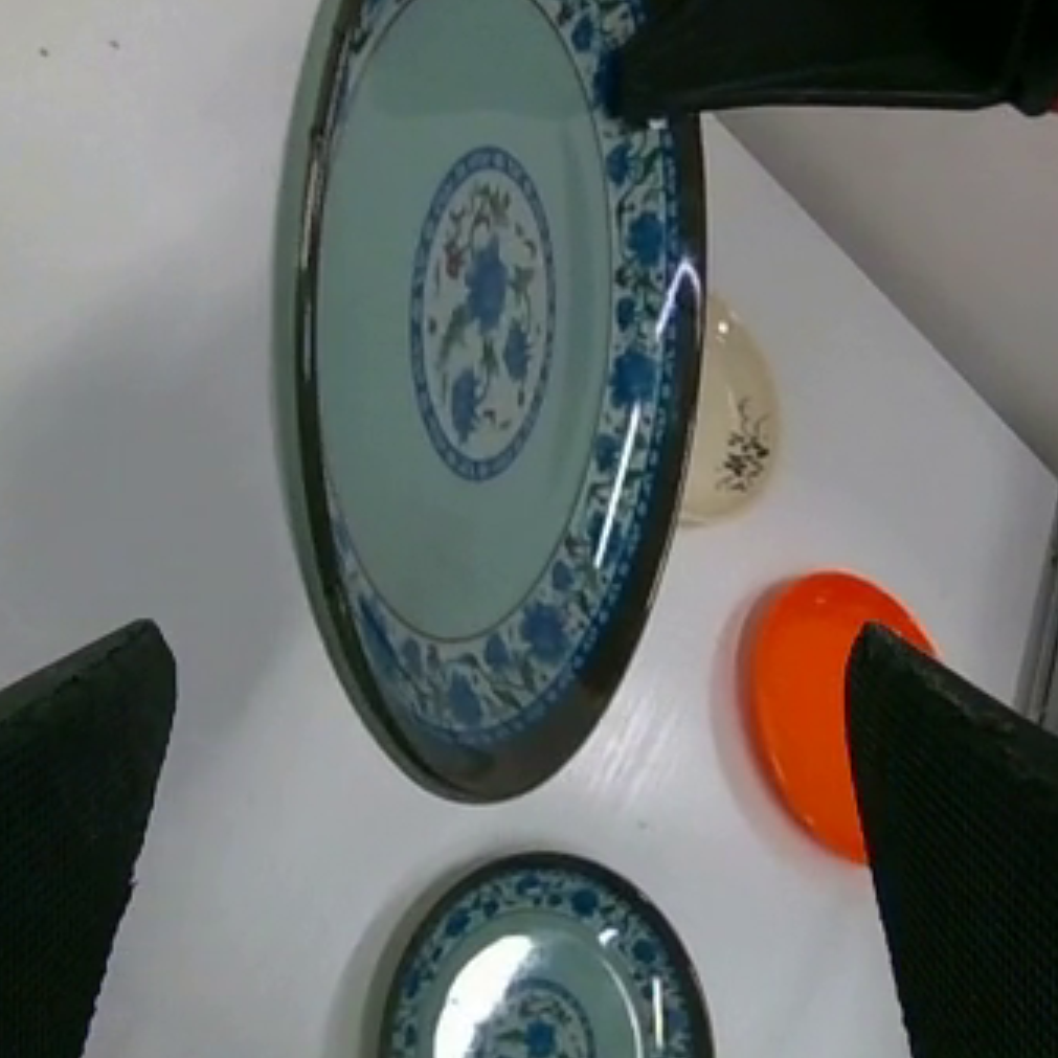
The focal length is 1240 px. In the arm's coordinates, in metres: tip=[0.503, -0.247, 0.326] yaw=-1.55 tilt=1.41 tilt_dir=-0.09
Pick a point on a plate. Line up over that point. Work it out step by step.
Plate: at (544, 1025)
Going straight down, the gripper lands at: (409, 697)
Gap right in the image ~ 0.204 m
Gap up in the image ~ -0.008 m
Image right, in the arm's axes = (cos(yaw), sin(yaw)) = (cos(-1.55), sin(-1.55)) = (0.021, -1.000)
Image up, in the arm's axes = (-sin(yaw), cos(yaw)) = (1.000, 0.021)
Move = gap right * image right + gap up * image up = 0.204 * (0.021, -1.000) + (-0.008) * (1.000, 0.021) = (-0.004, -0.204) m
Target = tip + move = (0.503, -0.247) + (-0.004, -0.204) = (0.499, -0.451) m
Distance to move = sqrt((-0.004)**2 + (-0.204)**2) = 0.204 m
Lined up before moving (within 0.02 m)? 0.204 >= 0.02, so no
